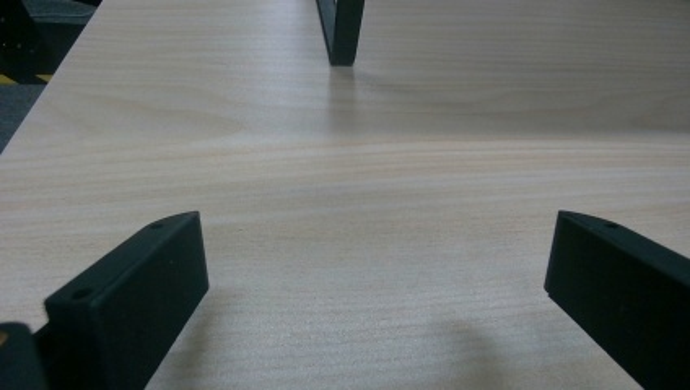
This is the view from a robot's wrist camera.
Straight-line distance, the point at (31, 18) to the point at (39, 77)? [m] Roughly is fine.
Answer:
Around 0.21 metres.
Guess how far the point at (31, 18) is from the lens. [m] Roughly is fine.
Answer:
Around 1.07 metres.
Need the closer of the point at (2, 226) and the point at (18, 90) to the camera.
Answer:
The point at (2, 226).
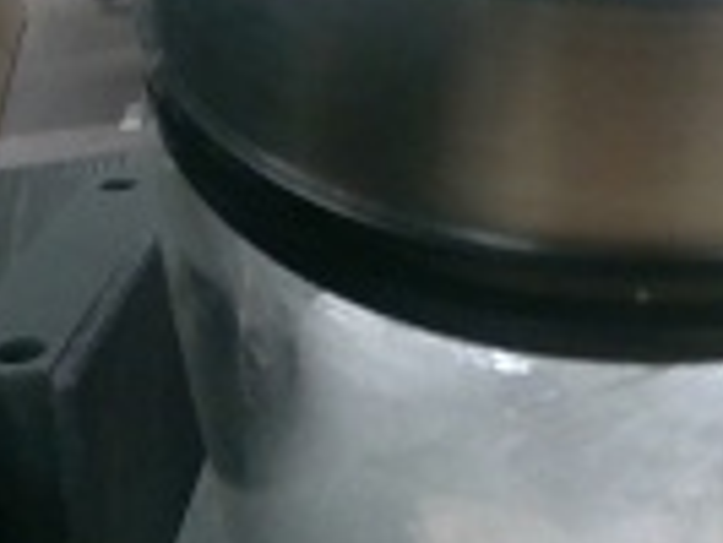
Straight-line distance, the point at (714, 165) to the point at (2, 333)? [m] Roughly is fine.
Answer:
Around 0.05 metres.
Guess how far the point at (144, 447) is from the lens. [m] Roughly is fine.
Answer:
Around 0.08 metres.
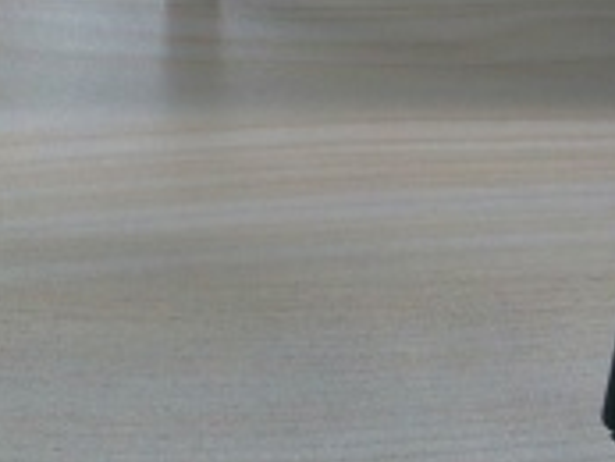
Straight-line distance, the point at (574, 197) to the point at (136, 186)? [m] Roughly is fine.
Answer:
Around 0.13 metres.
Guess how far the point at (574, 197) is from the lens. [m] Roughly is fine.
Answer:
Around 0.24 metres.
